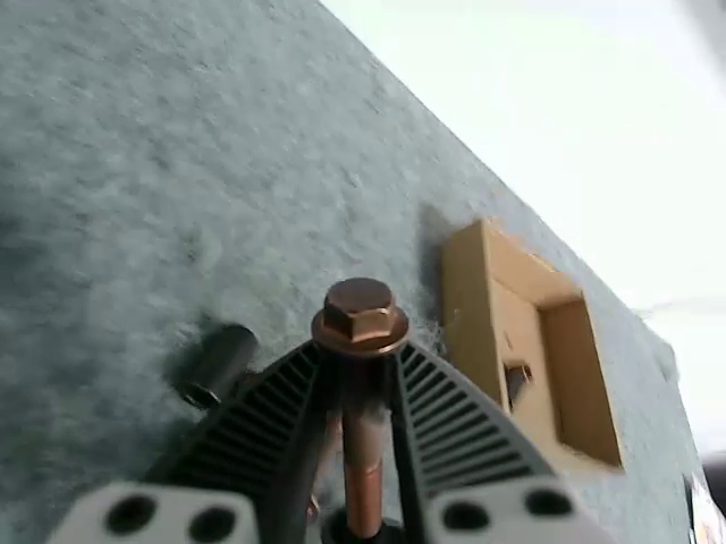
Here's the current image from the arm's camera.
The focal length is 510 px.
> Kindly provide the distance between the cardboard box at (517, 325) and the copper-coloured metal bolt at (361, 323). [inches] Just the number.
13.6
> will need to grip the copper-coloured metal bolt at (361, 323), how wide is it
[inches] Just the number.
0.8
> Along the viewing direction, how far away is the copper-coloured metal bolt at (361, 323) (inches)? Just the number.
4.2
